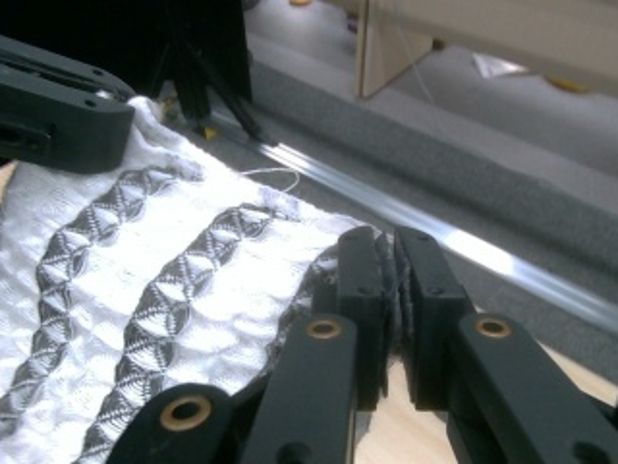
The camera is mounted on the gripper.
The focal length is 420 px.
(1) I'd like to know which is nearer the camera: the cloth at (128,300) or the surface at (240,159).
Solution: The cloth at (128,300), it seems.
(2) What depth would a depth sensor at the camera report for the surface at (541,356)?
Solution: Estimated at 5.9cm.
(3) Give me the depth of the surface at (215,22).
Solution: Its depth is about 139.4cm.
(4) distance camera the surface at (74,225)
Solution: 11.1cm from the camera.
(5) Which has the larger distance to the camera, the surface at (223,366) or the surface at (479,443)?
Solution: The more distant is the surface at (223,366).
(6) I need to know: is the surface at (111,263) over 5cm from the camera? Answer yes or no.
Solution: Yes.
